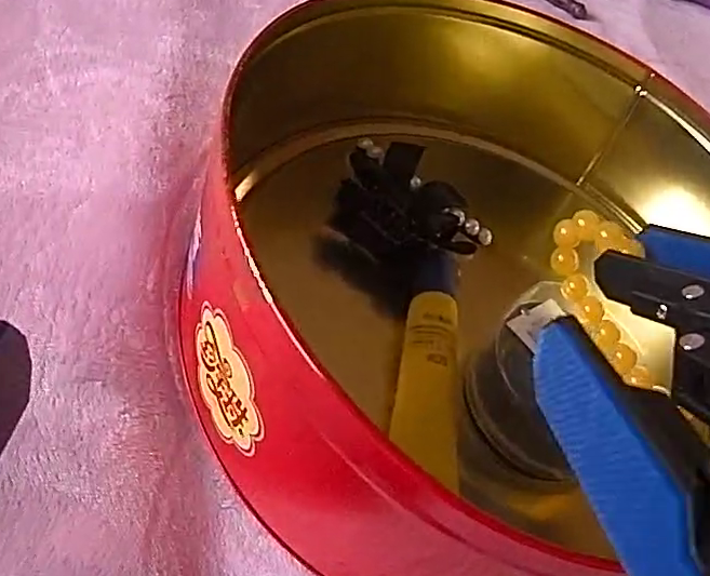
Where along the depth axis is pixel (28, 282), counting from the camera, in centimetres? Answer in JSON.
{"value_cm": 22.1}
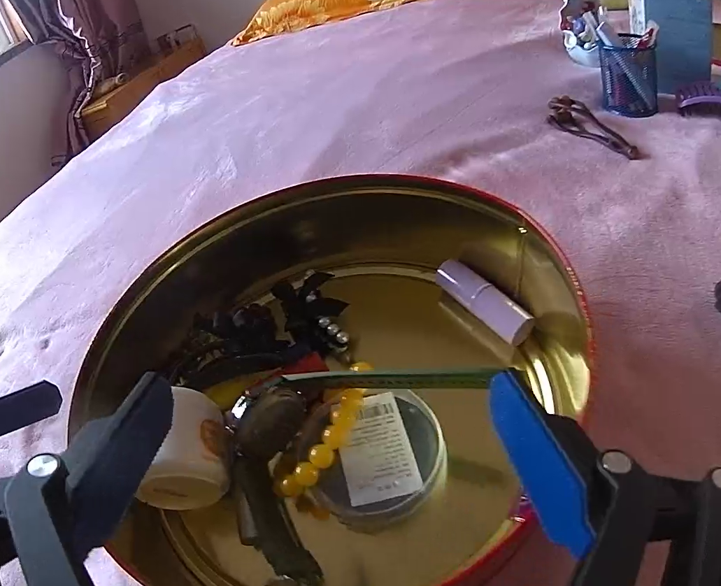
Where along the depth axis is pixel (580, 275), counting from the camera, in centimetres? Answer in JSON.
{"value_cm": 28.2}
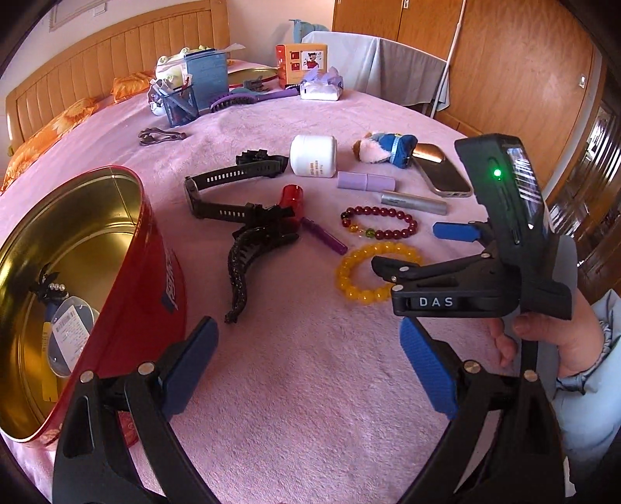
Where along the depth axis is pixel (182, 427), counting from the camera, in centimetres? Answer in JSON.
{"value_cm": 10.7}
